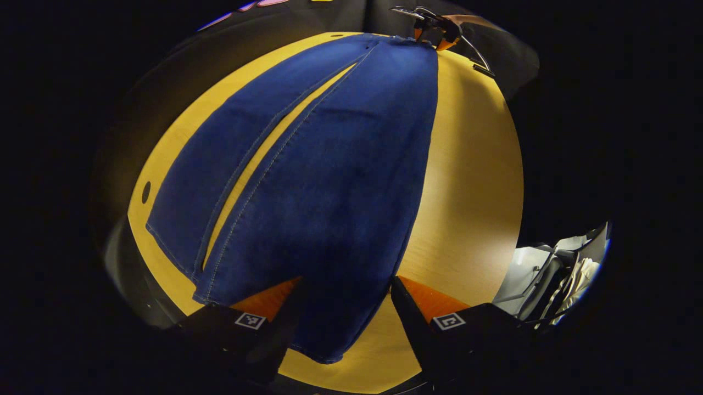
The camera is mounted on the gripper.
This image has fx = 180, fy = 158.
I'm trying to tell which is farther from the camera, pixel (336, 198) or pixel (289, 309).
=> pixel (336, 198)
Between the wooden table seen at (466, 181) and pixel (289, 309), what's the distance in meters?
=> about 0.233m
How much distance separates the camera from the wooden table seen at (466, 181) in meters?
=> about 0.184m
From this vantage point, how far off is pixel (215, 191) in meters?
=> about 0.171m
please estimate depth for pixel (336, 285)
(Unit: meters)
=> about 0.148m
